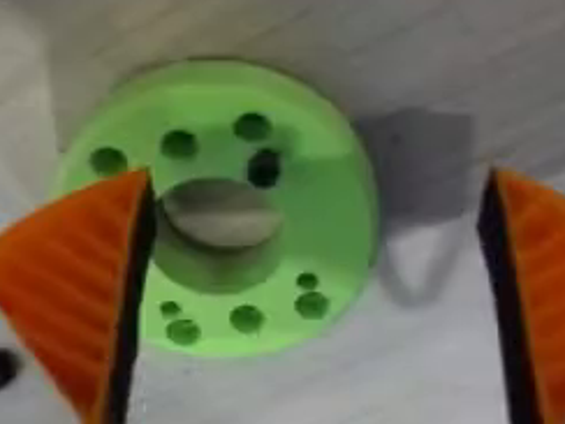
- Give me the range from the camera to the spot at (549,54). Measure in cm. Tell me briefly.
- About 21.8 centimeters from the camera.
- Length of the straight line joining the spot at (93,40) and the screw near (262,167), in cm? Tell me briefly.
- Approximately 5.7 centimeters.
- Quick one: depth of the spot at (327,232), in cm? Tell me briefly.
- Depth: 22.6 centimeters.
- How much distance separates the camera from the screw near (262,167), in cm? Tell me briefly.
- 21.0 centimeters, roughly.
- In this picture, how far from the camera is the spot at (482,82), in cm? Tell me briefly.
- Approximately 22.3 centimeters.
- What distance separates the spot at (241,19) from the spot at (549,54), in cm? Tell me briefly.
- The distance is about 8.1 centimeters.
